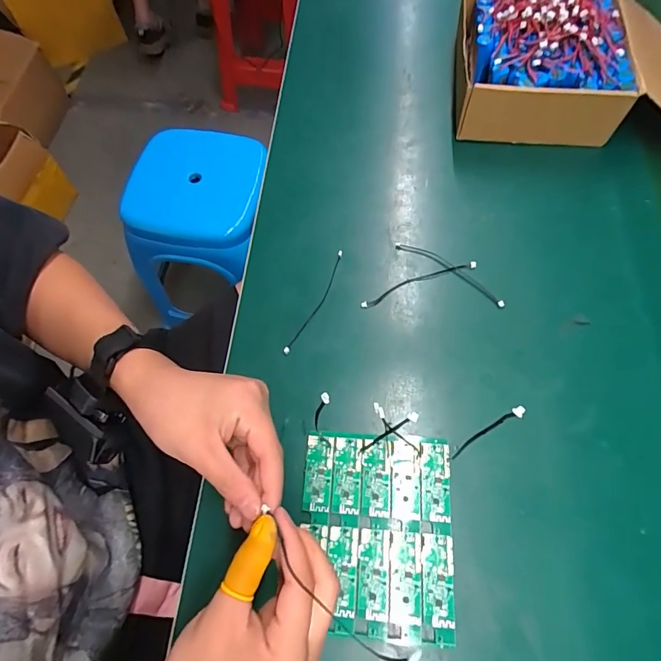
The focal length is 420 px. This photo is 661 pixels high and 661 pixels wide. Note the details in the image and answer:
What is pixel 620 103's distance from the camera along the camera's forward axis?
0.43 meters

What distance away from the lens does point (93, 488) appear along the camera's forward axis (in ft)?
1.31

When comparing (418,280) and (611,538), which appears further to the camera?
(418,280)

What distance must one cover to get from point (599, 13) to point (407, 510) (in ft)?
1.88

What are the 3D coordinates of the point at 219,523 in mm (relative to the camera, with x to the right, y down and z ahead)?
(-89, 155, 335)

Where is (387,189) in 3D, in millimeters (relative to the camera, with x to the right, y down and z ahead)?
(66, -162, 483)

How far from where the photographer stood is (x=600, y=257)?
1.427 ft

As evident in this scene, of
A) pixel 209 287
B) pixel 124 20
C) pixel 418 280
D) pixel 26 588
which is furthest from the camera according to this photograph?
pixel 124 20

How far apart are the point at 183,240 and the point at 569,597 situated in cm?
78.8

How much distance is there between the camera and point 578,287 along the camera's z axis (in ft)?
1.38

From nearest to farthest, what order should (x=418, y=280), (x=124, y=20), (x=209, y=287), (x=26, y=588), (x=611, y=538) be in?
(x=26, y=588), (x=611, y=538), (x=418, y=280), (x=209, y=287), (x=124, y=20)

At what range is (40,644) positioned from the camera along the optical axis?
274 mm

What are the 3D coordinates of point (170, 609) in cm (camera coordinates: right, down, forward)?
(-16.6, 28.9, 43.3)

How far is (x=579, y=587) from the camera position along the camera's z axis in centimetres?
31.7

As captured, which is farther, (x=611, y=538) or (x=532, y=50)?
(x=532, y=50)

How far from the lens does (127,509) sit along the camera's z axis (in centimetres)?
41.4

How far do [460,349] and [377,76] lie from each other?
1.378 ft

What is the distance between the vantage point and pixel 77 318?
364mm

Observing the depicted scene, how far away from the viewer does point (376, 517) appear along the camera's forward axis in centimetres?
33.9

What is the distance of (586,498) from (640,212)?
12.54 inches

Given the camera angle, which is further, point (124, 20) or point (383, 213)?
point (124, 20)

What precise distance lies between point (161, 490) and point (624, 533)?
1.560ft

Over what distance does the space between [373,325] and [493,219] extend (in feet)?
0.61
